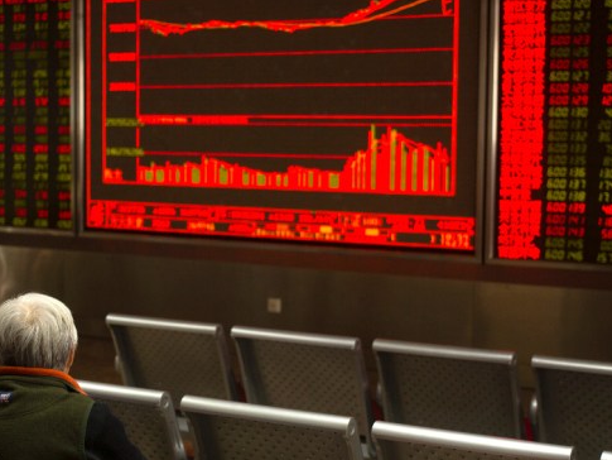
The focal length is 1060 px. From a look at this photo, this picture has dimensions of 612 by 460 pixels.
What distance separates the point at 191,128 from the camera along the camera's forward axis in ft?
20.3

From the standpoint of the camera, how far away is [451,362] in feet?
10.5

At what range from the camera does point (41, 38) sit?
6710 millimetres

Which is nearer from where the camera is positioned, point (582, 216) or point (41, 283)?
point (582, 216)

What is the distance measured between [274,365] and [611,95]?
2419 mm

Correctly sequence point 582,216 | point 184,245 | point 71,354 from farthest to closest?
point 184,245, point 582,216, point 71,354

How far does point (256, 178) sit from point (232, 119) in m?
0.37

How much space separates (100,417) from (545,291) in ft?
11.9

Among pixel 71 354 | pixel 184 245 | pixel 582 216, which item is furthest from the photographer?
pixel 184 245

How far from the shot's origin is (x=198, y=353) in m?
3.58

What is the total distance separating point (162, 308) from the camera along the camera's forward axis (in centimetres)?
634

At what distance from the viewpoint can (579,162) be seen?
5.16m

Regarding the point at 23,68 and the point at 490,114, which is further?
the point at 23,68

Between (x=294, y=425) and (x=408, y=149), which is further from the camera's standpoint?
(x=408, y=149)

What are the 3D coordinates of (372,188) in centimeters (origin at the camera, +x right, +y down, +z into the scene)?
(36, -22, 571)

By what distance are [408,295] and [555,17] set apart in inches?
62.3

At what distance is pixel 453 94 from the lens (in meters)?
5.47

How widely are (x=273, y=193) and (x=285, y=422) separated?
3759mm

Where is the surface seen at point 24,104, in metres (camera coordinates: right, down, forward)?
(-1.80, -0.80, 6.81)

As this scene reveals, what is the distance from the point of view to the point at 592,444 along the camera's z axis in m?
3.12

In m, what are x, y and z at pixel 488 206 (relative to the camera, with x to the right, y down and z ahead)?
(0.92, -0.12, 5.37)

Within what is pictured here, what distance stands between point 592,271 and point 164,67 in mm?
2733

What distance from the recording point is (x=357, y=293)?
5730 mm
